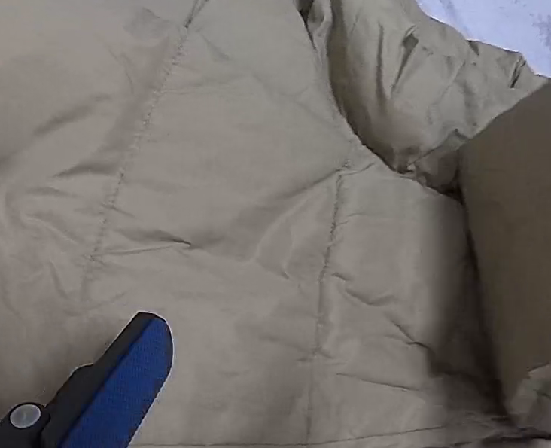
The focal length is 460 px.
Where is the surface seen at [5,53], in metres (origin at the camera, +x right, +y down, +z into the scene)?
(-0.101, -0.057, 0.140)

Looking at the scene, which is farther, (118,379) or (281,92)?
(281,92)

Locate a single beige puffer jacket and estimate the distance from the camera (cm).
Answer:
(178, 196), 17.5 cm

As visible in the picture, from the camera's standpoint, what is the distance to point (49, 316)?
143mm

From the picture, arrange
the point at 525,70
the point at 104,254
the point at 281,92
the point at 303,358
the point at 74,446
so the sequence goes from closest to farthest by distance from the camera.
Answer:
the point at 74,446
the point at 104,254
the point at 303,358
the point at 281,92
the point at 525,70

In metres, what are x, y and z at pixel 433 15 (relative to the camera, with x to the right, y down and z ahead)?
(0.141, -0.193, 0.381)

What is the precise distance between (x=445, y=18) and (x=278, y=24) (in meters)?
0.255

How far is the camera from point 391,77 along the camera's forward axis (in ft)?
0.784

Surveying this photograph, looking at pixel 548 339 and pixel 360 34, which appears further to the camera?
pixel 360 34

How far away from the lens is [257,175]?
0.196 metres

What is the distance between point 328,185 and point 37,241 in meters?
0.133

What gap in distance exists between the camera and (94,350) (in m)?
0.149

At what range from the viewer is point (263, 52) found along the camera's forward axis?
0.214 metres

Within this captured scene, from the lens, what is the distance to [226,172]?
0.614ft

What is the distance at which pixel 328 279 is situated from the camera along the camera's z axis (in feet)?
0.676

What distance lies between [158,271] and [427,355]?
14.7 centimetres

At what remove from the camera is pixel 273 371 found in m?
0.179

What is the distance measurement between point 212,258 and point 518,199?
0.514 ft
